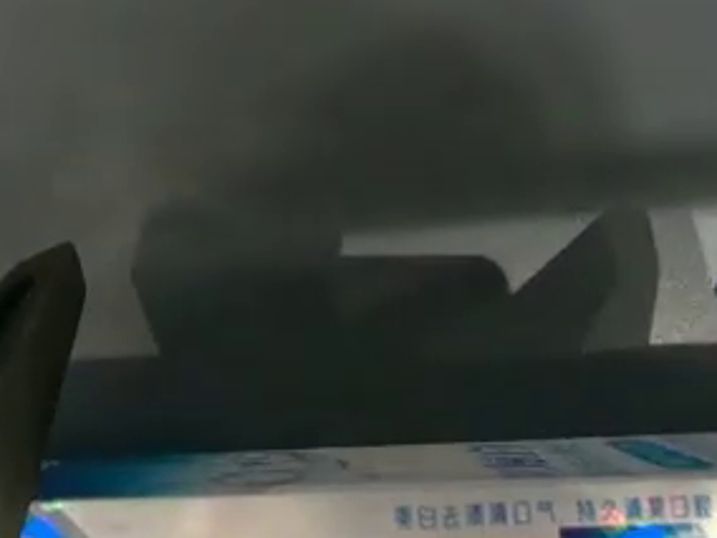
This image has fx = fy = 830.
The real-world distance between point [218, 246] and point [334, 51] is approximately 3.9 centimeters.
Point [177, 536] lies at a distance from point [281, 198] of about 6.0 centimeters.
Of point [18, 64] and point [66, 289], the lower depth value goes to point [66, 289].
Looking at point [627, 397] and point [177, 536], the camera sits closer to point [177, 536].
Seen from the camera, point [281, 198] lies at a depth of 14.2 centimeters.
Seen from the camera, point [334, 51] lies at a depth of 14.4 centimeters.
The direct distance between point [18, 64] and point [627, 397] works out to 11.9 centimeters.
Measured from the camera, point [218, 246] is 14.2 centimeters away.
